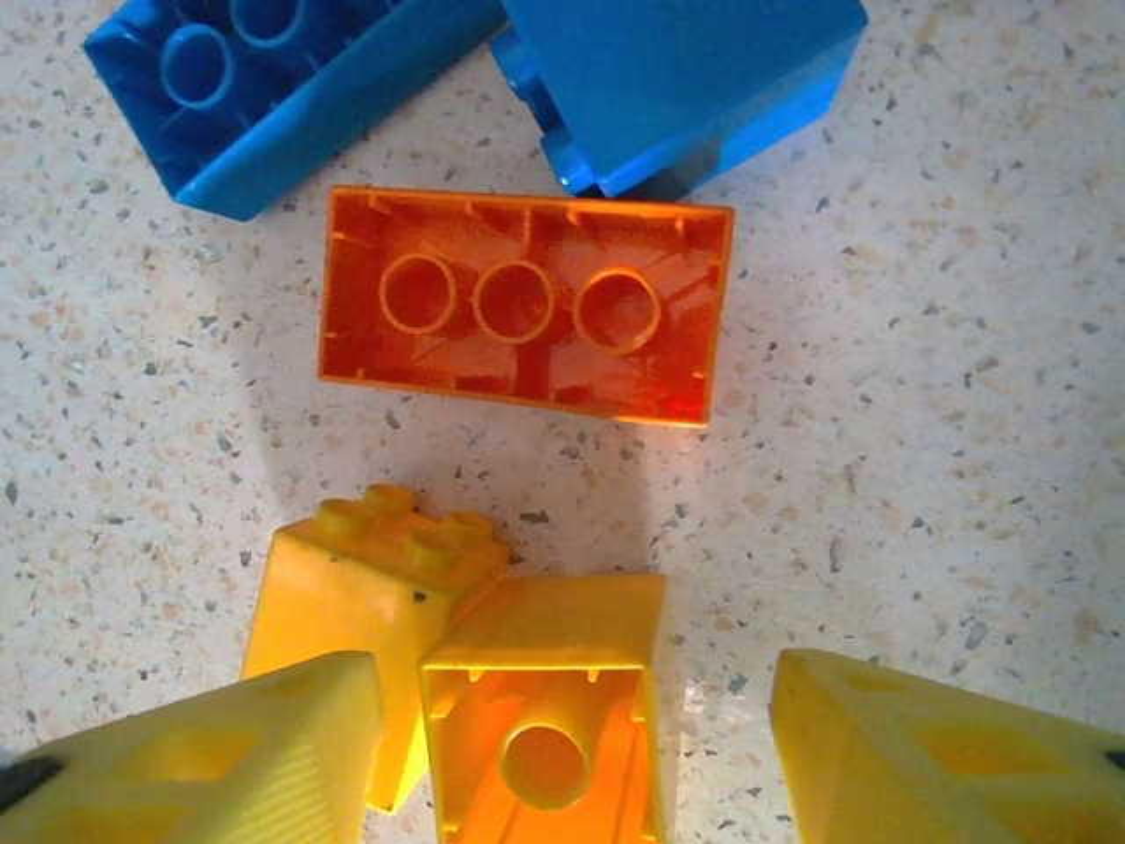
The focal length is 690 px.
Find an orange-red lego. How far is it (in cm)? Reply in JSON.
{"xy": [524, 303], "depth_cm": 11.4}
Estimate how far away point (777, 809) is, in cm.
12.7
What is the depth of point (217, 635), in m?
0.149
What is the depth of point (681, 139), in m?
0.090
